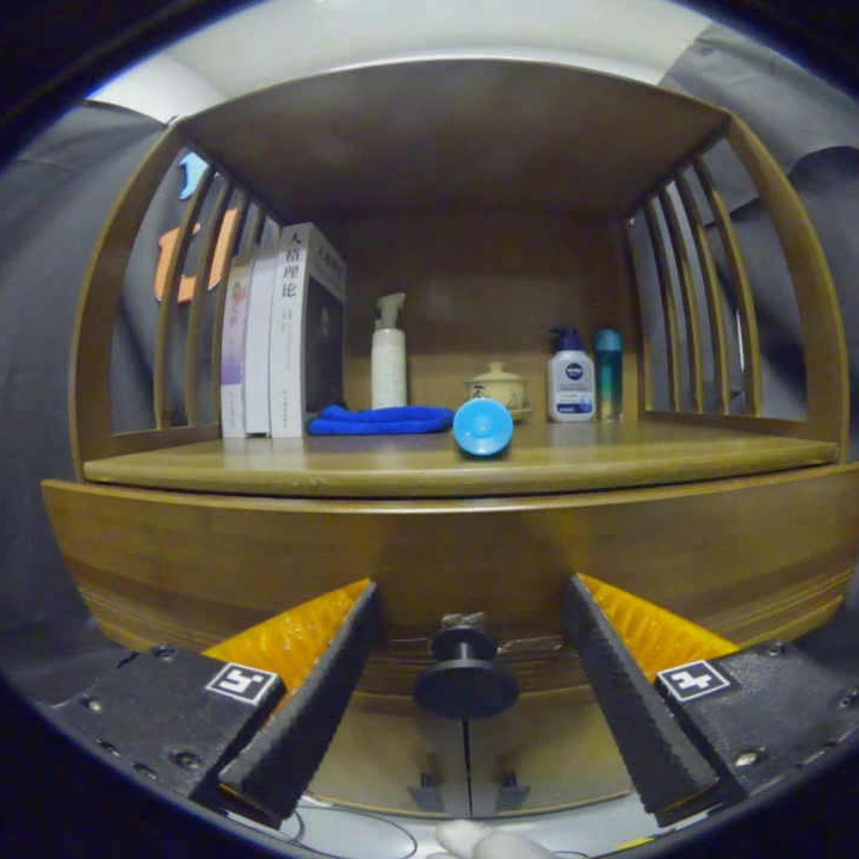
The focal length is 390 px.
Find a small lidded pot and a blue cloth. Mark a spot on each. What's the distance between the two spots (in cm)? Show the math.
Small lidded pot: at (496, 387), depth ≈ 43.3 cm
Blue cloth: at (381, 419), depth ≈ 37.7 cm
Offset across the image ≈ 12.7 cm
Depth offset = 43.3 − 37.7 = 5.6 cm
Distance = √(offset across the image² + depth offset²) = √(12.7² + 5.6²) = 13.9 cm
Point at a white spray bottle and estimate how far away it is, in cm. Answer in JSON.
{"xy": [389, 358], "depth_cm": 45.5}
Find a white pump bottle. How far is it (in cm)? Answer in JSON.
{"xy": [570, 379], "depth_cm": 47.4}
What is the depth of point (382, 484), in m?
0.159
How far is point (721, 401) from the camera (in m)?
0.322
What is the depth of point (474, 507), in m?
0.146
